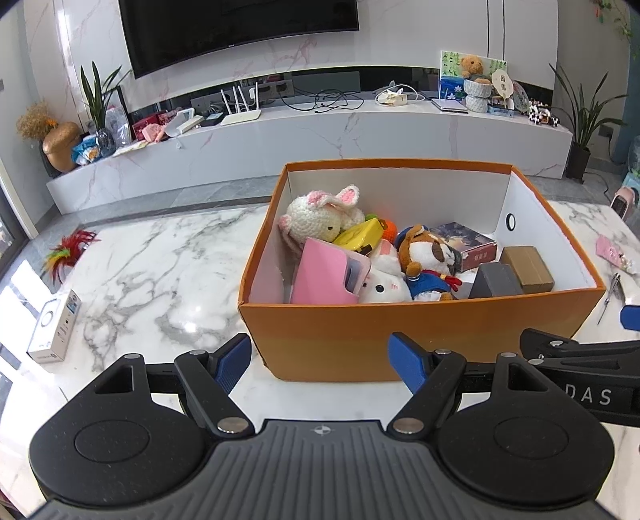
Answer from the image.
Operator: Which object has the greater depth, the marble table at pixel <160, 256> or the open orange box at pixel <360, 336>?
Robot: Of the marble table at pixel <160, 256> and the open orange box at pixel <360, 336>, the one with the larger depth is the marble table.
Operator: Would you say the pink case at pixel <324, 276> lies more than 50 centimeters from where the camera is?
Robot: no
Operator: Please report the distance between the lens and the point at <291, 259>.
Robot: The estimated depth of the point at <291, 259> from the camera is 33.3 centimeters.
